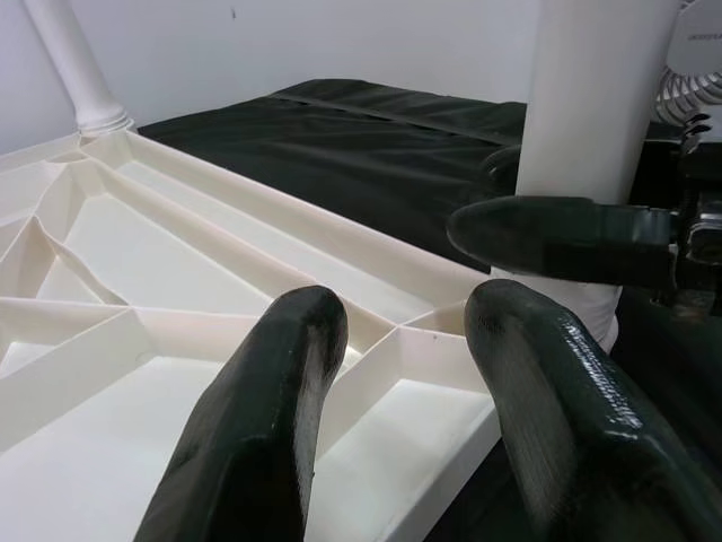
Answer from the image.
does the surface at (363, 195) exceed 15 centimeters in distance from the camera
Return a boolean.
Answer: true
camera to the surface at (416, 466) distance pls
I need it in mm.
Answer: 137 millimeters
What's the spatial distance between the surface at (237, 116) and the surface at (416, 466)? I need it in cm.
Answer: 45.4 centimeters
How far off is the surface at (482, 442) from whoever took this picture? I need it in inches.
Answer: 5.6 inches
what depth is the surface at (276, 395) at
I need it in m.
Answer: 0.061 meters
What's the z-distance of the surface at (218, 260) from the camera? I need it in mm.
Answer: 256 millimeters
